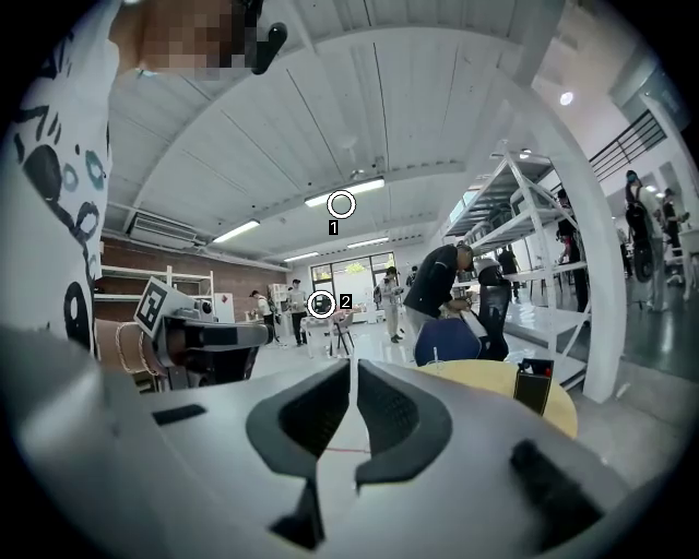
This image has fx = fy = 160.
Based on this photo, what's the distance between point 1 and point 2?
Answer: 2.93m
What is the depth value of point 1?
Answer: 3.19m
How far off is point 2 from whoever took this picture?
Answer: 4.91m
